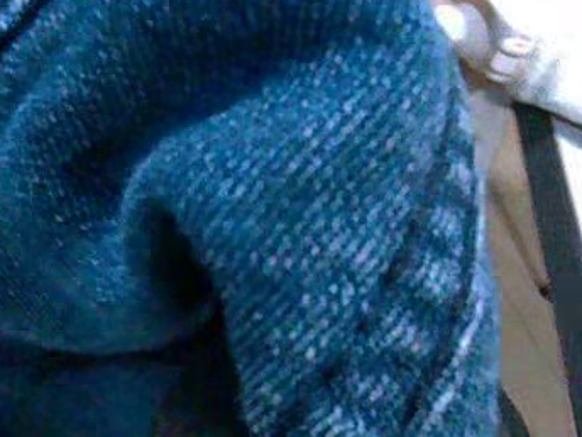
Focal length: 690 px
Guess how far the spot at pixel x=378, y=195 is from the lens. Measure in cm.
about 5.7 centimeters

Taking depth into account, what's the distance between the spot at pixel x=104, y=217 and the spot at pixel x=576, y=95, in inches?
about 7.2 inches

